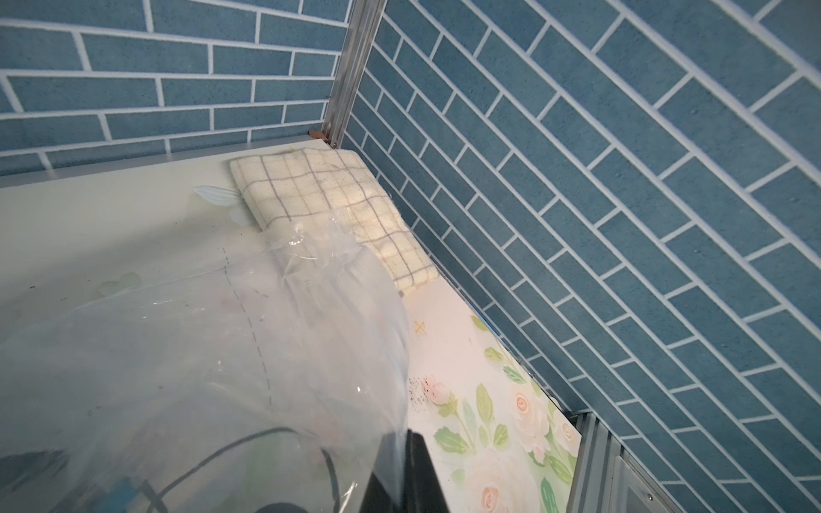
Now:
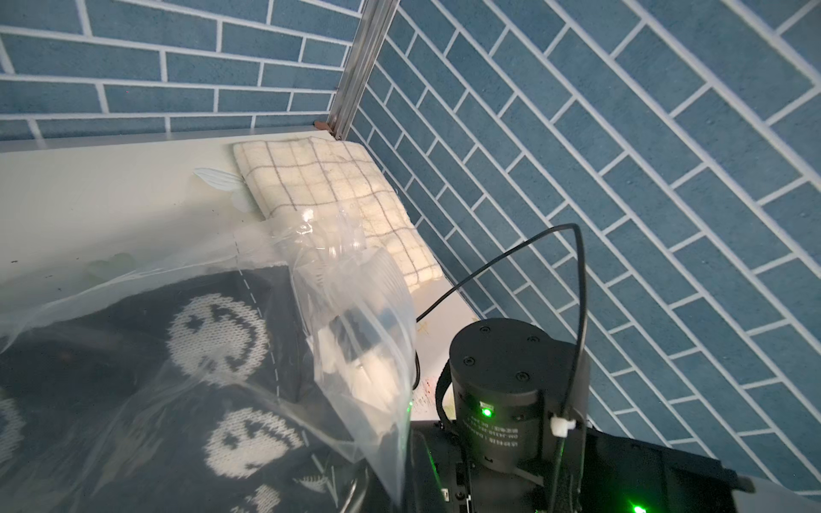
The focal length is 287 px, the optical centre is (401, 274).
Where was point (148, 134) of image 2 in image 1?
[150, 156]
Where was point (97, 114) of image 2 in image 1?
[101, 142]
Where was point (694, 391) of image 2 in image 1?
[694, 379]
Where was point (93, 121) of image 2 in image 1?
[97, 149]
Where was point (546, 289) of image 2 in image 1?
[542, 283]
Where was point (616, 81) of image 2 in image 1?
[598, 76]
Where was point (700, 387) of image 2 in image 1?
[700, 375]
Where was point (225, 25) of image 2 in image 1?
[215, 47]
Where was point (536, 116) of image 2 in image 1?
[522, 114]
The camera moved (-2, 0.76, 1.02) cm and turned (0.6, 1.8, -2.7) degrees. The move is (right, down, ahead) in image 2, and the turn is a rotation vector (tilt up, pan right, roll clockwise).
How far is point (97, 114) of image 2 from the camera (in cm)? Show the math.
In image 1: (101, 142)
Lens distortion: small, but non-square pixels can throw off triangulation
Estimated depth ~ 33.3 cm
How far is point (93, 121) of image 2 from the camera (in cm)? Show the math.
In image 1: (97, 149)
Lens distortion: small, but non-square pixels can throw off triangulation
Estimated depth ~ 33.5 cm
